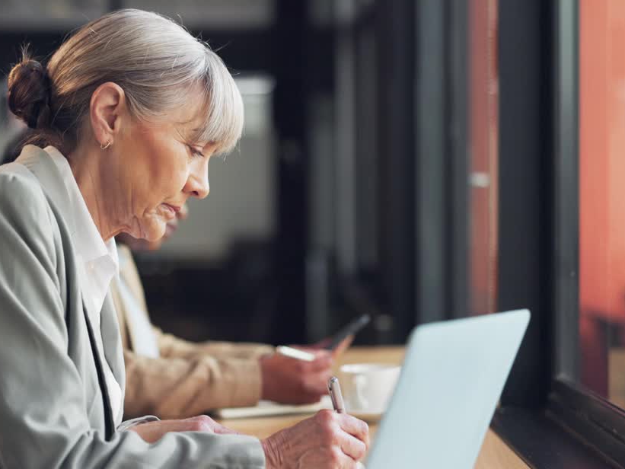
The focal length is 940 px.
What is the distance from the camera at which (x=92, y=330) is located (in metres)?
1.18

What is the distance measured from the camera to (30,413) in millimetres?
1000

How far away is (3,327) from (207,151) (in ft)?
1.41

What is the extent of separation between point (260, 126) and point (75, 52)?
4577mm

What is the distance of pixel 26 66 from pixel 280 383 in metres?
0.82

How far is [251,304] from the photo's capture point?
584 cm

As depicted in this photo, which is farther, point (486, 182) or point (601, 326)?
point (486, 182)

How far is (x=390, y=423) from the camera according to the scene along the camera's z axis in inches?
33.9

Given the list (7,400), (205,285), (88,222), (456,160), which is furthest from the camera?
(205,285)

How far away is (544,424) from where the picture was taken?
5.83ft

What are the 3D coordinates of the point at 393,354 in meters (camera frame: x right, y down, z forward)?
(0.21, 0.32, 2.50)

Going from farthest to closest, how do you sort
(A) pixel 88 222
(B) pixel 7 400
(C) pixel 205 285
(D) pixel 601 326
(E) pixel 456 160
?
(C) pixel 205 285 > (E) pixel 456 160 > (D) pixel 601 326 > (A) pixel 88 222 > (B) pixel 7 400

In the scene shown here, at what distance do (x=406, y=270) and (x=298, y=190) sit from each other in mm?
2499

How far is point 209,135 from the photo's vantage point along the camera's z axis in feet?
4.30

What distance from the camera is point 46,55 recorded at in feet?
4.51

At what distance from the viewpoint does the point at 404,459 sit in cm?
91

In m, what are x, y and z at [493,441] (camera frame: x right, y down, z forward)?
(0.30, 0.35, 1.60)

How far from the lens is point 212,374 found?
1.83m

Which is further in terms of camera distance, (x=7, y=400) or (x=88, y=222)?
(x=88, y=222)

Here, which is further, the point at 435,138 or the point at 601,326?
the point at 435,138

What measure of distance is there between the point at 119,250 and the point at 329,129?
3.89 meters

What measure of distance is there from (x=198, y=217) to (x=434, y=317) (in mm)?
2849

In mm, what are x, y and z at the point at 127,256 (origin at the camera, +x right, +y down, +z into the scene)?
(-441, 54, 2217)
